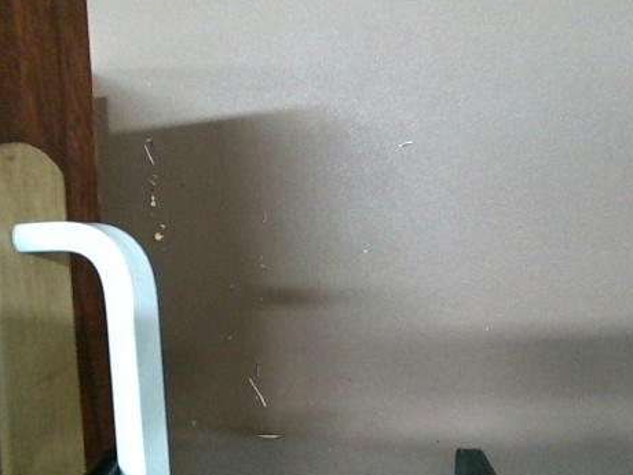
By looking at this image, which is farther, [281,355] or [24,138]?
[281,355]

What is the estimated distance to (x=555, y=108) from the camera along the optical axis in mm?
238

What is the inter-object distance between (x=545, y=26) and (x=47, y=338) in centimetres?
23.4

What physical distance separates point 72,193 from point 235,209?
4.39 inches

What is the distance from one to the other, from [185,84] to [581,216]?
0.209 meters

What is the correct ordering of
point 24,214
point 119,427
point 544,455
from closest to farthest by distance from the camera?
point 119,427 → point 24,214 → point 544,455

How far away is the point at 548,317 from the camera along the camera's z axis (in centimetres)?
24.1

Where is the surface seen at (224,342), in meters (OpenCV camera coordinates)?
(-0.049, 0.056, 0.286)

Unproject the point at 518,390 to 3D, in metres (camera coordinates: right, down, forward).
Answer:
(0.095, 0.072, 0.246)

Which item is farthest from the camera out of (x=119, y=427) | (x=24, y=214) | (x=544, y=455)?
(x=544, y=455)

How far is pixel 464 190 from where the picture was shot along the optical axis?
250 millimetres

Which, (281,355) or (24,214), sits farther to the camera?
(281,355)

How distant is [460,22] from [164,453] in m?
0.219

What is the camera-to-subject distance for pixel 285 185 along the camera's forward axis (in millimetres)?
274

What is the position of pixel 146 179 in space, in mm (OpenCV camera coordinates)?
(-93, -31, 296)

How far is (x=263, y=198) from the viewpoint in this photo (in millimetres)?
278

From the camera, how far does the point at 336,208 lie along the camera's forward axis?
26.8 centimetres

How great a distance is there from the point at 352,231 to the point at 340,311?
0.134 ft

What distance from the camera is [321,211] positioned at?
0.886 ft

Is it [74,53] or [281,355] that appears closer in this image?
[74,53]

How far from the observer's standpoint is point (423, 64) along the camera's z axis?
0.833ft

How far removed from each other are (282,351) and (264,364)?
0.012 metres

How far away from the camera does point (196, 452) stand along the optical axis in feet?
0.961
